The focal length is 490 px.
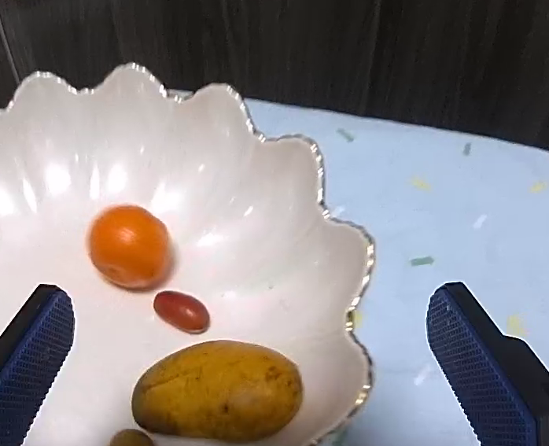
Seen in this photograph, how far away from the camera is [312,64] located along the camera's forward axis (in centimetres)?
59.5

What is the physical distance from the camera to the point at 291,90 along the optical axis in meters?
0.610

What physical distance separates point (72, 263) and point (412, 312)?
0.199m

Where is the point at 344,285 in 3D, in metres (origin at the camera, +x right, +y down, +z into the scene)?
(0.031, 0.028, 0.215)

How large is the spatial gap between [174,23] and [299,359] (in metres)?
0.375

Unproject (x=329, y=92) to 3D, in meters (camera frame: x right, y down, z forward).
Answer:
(0.077, -0.178, 0.648)

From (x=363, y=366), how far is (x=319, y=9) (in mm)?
468

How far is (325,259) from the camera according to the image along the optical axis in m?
0.230

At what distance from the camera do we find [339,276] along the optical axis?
219mm

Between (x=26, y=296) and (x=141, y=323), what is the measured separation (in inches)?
2.90

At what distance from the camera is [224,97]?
267mm

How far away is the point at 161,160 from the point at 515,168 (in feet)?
0.839

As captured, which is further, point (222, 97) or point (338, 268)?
point (222, 97)

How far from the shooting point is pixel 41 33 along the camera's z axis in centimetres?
39.2

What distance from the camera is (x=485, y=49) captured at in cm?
45.4

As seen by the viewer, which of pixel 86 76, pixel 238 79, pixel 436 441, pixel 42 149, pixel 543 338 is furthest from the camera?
pixel 238 79

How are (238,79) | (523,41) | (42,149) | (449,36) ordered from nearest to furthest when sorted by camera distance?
(42,149), (523,41), (449,36), (238,79)

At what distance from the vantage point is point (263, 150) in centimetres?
26.2

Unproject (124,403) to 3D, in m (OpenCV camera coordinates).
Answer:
(-0.072, 0.091, 0.222)

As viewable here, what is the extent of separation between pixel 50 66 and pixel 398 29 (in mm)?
414

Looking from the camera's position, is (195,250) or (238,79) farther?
(238,79)

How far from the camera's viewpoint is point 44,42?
40.0 centimetres
